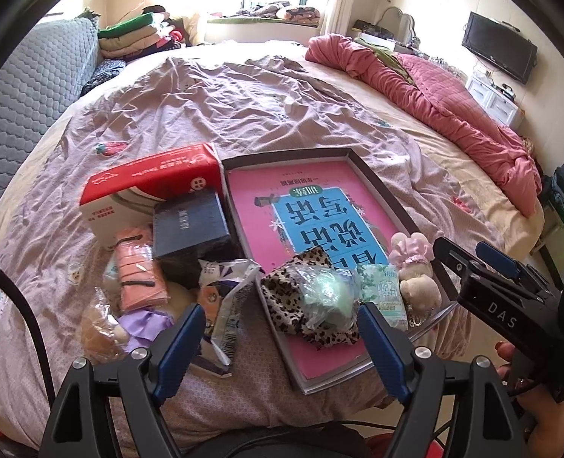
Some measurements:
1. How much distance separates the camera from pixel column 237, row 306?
It's roughly 19.5 centimeters from the lens.
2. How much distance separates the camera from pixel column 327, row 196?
It's roughly 33.2 centimeters from the lens.
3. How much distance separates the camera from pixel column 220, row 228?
It's roughly 20.8 centimeters from the lens.
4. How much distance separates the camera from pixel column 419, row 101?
It's roughly 65.2 centimeters from the lens.
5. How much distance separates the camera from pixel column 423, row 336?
It's roughly 22.9 centimeters from the lens.
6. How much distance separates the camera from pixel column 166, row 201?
It's roughly 23.0 centimeters from the lens.
